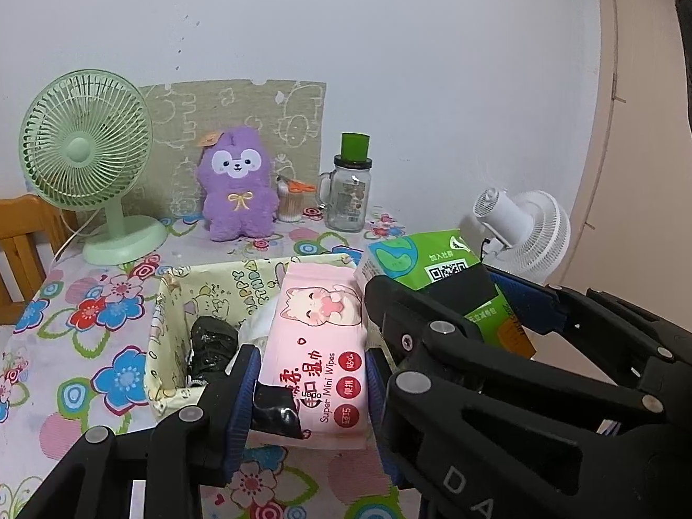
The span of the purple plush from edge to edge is 117mm.
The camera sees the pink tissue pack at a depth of 118mm.
